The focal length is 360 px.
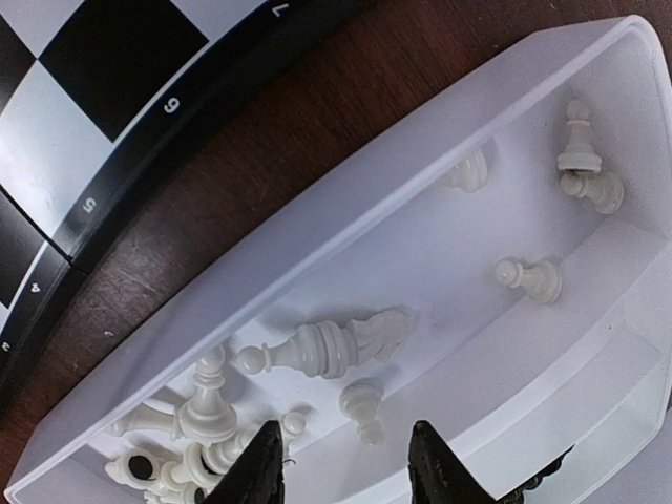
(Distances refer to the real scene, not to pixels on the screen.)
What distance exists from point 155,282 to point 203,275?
0.02 m

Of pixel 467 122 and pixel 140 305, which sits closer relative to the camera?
pixel 467 122

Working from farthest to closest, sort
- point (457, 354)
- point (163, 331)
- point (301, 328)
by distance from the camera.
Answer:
point (457, 354), point (301, 328), point (163, 331)

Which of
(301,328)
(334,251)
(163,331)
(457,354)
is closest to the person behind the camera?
(334,251)

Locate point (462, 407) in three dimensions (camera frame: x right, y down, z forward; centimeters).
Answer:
(4.1, 5.4, 10.8)

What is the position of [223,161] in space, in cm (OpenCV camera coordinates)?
(-3.2, -2.4, 9.0)

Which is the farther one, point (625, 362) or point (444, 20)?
point (625, 362)

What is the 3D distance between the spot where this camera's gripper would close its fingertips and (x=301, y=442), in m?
0.05

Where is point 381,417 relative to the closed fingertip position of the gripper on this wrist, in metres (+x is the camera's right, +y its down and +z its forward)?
(0.014, 0.009, 0.033)

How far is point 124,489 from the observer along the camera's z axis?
12.4 centimetres

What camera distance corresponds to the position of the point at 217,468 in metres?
0.11

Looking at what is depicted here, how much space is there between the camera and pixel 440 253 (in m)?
0.11

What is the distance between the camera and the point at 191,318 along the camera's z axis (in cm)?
7.5

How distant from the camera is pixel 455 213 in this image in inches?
4.14

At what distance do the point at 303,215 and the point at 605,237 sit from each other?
11.9cm

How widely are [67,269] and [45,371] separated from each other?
6.5cm

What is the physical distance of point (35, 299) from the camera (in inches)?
2.96

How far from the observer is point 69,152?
65mm

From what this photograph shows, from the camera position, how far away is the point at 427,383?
12.4cm

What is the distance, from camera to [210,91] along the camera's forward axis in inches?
2.71

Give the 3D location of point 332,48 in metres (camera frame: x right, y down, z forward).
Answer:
(-0.002, -0.053, 0.084)

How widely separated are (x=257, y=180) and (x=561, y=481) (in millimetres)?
275

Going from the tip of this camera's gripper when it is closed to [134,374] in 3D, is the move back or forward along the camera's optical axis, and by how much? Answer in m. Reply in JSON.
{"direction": "back", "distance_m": 0.019}

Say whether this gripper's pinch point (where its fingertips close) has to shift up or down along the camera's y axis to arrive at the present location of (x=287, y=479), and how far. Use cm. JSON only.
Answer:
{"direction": "down", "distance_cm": 3.9}

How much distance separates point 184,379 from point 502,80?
12.8 cm

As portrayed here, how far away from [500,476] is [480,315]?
9.6 cm
